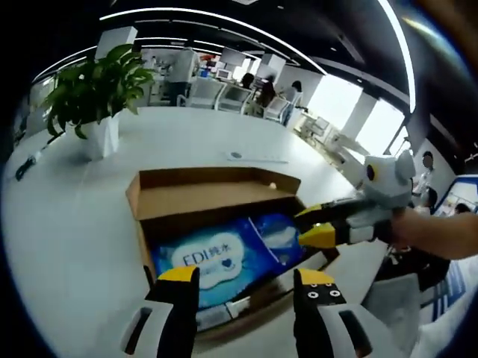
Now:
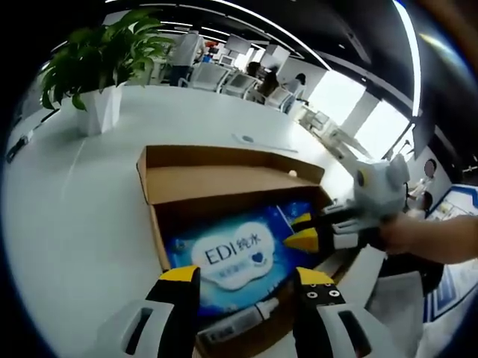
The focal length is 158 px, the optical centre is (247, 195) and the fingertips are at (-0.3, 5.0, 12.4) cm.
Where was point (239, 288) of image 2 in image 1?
[209, 288]
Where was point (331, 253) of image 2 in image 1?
[313, 253]
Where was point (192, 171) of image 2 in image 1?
[178, 190]
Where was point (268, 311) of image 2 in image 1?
[237, 311]
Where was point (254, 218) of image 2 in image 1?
[227, 229]
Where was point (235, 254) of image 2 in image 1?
[207, 259]
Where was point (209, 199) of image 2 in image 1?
[190, 214]
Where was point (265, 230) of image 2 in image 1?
[237, 239]
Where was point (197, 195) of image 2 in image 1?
[180, 210]
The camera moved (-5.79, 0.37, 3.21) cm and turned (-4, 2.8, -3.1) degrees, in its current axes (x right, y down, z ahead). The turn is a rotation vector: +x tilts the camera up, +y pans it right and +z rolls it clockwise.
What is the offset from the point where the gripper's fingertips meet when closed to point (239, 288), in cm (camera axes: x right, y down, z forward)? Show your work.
In image 1: (209, 288)
Lens distortion: too large to triangulate
Depth by eye ≈ 15.9 cm
Right of the camera ≈ -0.9 cm
Down from the camera ≈ 10.6 cm
Offset = (right, down, depth) - fingertips = (-0.9, 10.6, 15.9) - (-0.3, 5.0, 12.4) = (-0.6, 5.6, 3.5) cm
Between the fingers? no
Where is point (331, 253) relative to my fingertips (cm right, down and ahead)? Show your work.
In image 1: (313, 253)
Lens distortion: too large to triangulate
Depth by eye ≈ 21.9 cm
Right of the camera ≈ 13.8 cm
Down from the camera ≈ 9.3 cm
Offset = (right, down, depth) - fingertips = (13.8, 9.3, 21.9) - (-0.3, 5.0, 12.4) = (14.1, 4.3, 9.5) cm
Between the fingers? no
